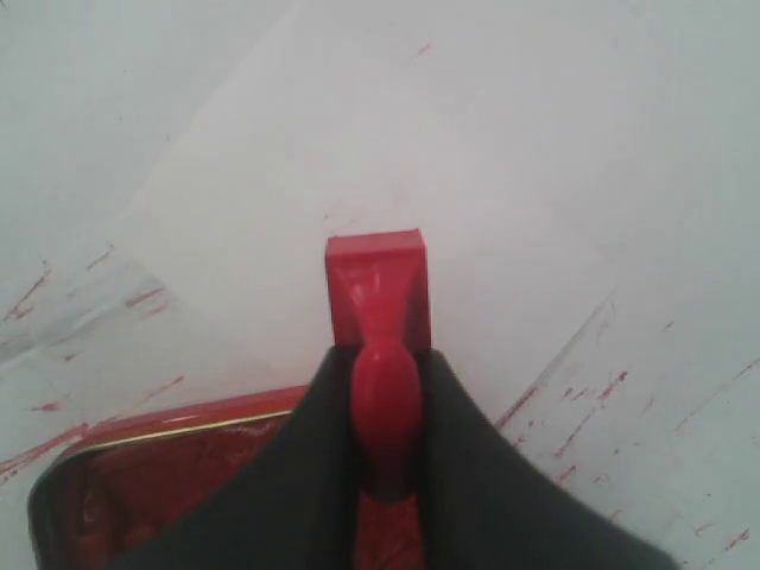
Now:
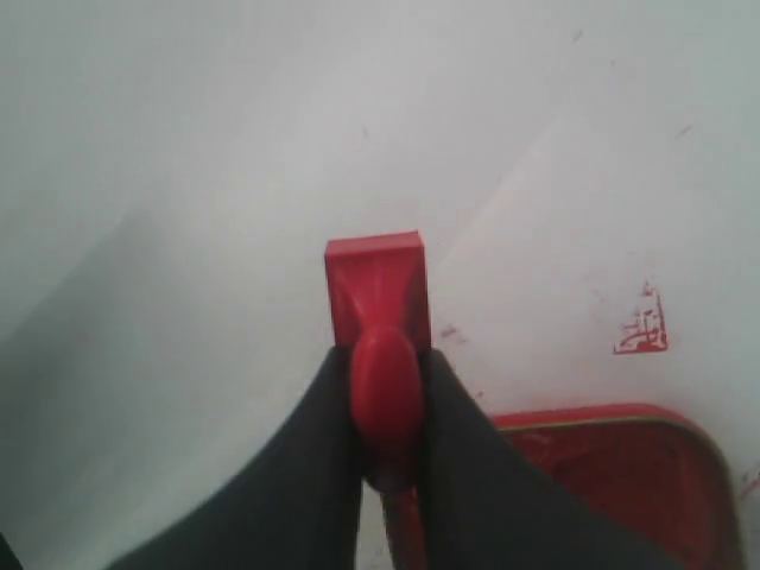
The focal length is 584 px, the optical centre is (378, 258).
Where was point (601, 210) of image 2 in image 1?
[328, 128]
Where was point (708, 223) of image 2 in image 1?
[442, 151]
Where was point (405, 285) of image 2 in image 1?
moved
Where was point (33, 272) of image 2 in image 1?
out of view
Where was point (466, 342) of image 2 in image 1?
[156, 294]
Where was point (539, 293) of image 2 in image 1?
[252, 230]
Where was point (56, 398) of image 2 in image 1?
out of view
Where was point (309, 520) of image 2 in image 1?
on the gripper
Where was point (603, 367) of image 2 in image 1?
[325, 319]
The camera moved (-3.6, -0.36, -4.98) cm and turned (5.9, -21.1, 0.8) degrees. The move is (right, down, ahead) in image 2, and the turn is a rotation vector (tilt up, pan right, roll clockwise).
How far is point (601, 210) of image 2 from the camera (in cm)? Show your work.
Same point in image 1: (328, 128)
Lens distortion: small
Without the rotation = (328, 128) rotated by (-5.9, 21.1, -0.8) degrees = (545, 186)
Parallax in x = 545 - 601 = -56 px
Pixels from centre = 545 - 378 = 167 px
Depth = (focal length * move right - pixels from centre * move ahead) / parallax = (584 * (-3.6) - 167 * (-4.98)) / (-56) = (-2102.4 - (-831.66)) / (-56) = -1270.74 / (-56) = 22.7 cm
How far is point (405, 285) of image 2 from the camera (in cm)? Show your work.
Same point in image 1: it moved, so can't triangulate
Estimated depth ~ 11.0 cm
